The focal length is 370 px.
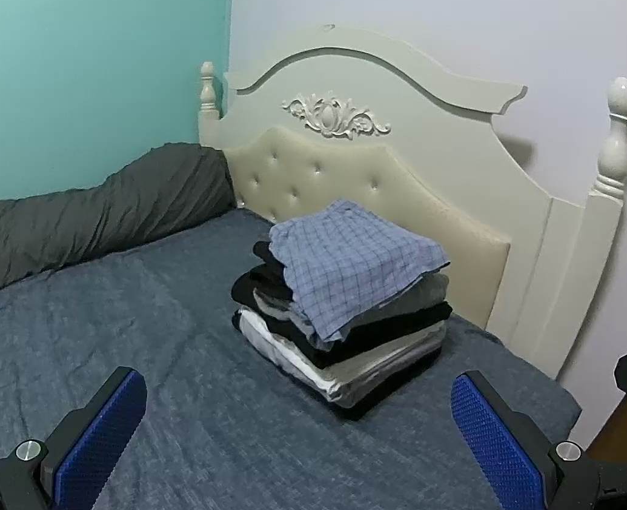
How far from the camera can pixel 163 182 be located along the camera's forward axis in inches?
41.95

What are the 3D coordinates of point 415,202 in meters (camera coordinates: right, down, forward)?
(0.208, -0.108, 0.750)

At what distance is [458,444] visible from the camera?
0.461m

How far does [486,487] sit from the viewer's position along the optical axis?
394 millimetres

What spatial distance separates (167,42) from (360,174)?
2.988 ft

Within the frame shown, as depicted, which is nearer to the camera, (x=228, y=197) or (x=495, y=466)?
(x=495, y=466)

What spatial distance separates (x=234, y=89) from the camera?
44.74 inches

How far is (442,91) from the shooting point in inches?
24.91

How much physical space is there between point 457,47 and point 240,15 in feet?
2.919

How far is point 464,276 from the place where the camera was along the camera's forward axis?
703 millimetres

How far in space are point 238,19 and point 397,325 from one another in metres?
1.273

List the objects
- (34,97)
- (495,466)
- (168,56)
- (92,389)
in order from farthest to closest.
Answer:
(168,56) > (34,97) > (92,389) > (495,466)

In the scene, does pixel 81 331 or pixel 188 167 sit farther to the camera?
pixel 188 167

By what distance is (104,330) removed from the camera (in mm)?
707

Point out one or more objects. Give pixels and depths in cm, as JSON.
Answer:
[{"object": "blue bed", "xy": [54, 380], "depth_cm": 55.3}, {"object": "cream headboard", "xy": [418, 137], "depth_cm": 71.6}, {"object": "blue checked garment", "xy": [351, 265], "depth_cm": 45.2}]

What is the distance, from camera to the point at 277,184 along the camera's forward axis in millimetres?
1083

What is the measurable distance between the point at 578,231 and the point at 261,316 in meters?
0.563

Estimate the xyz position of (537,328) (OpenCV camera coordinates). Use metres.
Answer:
(0.428, 0.136, 0.623)
